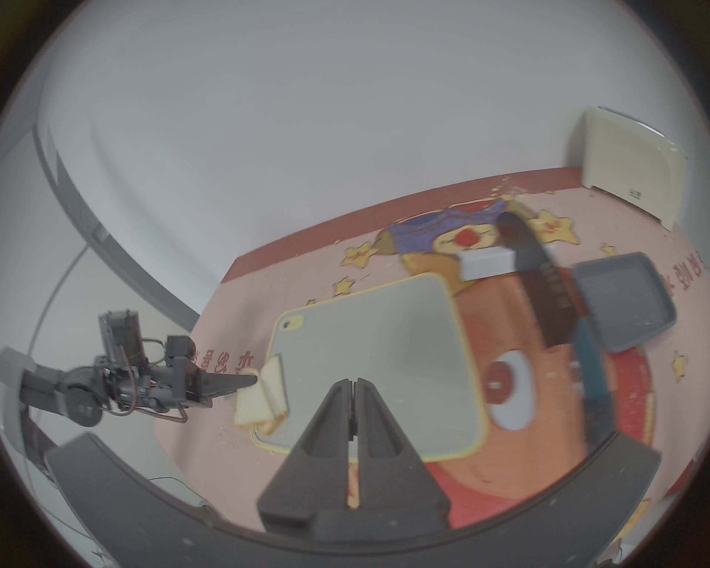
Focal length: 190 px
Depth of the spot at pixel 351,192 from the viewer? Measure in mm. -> About 439 millimeters.
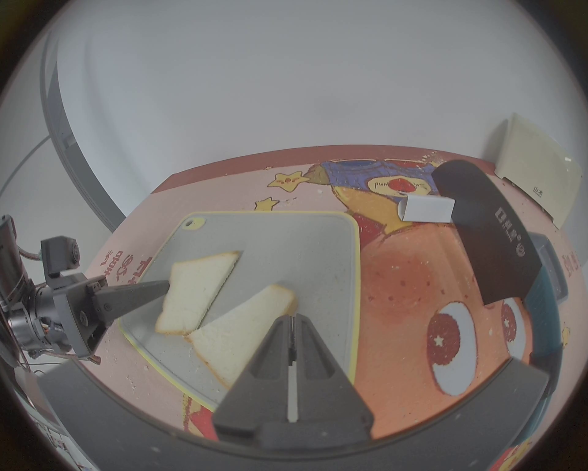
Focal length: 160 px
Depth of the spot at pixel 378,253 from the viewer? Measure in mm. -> About 128 millimeters.
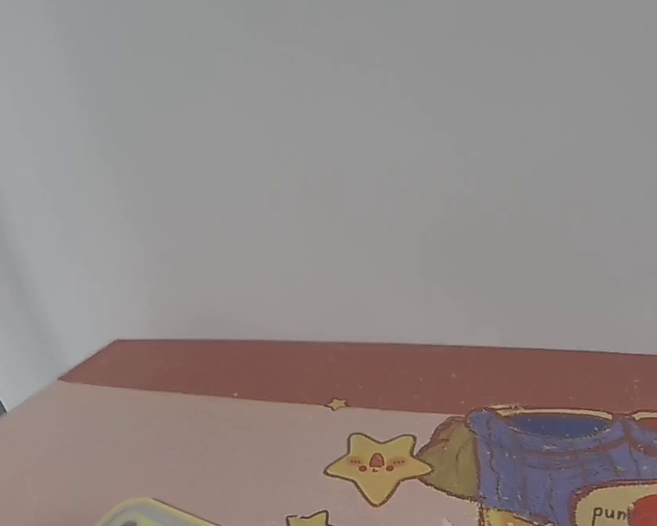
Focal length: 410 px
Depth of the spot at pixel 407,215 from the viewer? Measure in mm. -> About 337 millimeters.
